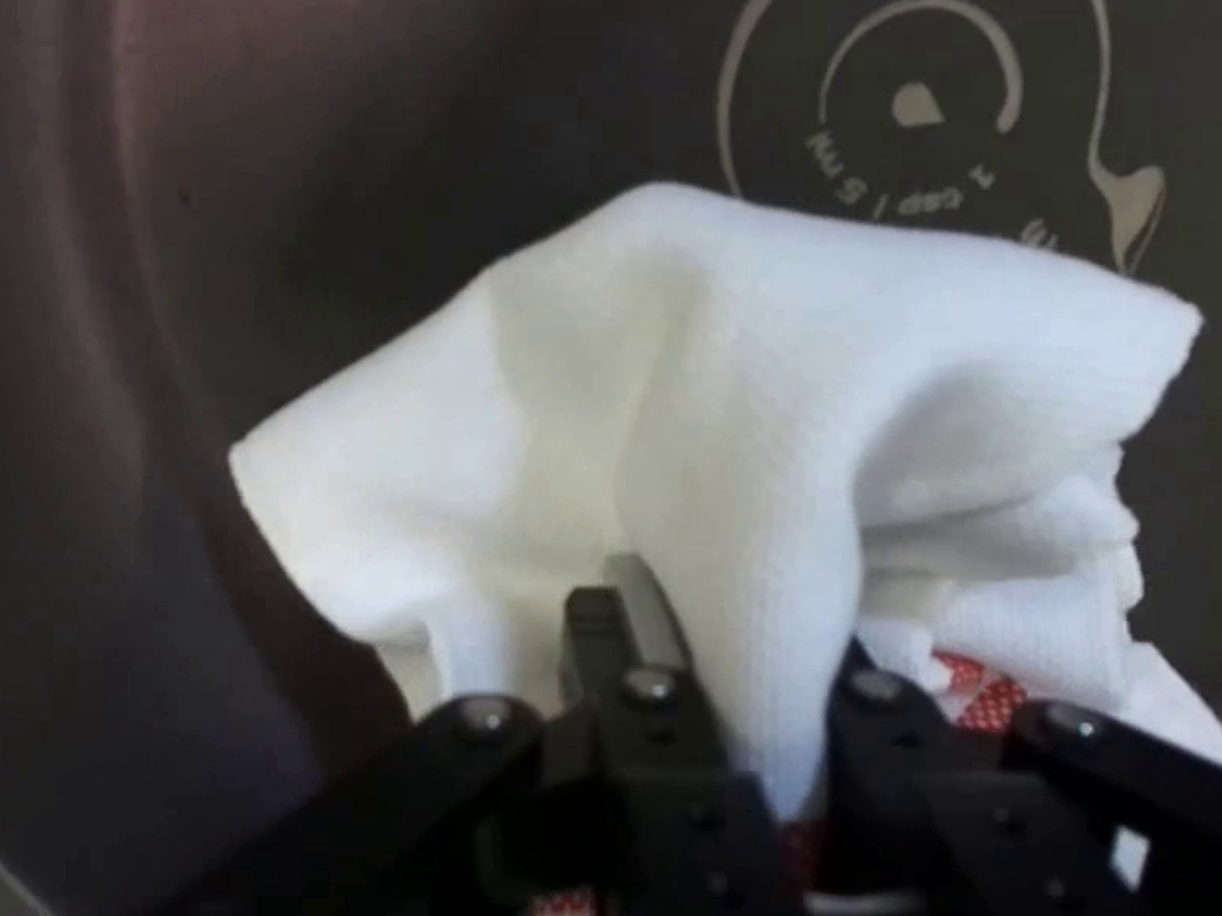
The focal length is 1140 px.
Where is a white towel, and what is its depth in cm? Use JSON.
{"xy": [807, 404], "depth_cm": 12.8}
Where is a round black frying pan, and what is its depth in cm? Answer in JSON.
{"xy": [30, 198], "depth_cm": 16.3}
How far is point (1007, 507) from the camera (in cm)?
14.0
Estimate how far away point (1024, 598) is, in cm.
15.2
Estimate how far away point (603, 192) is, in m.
0.172
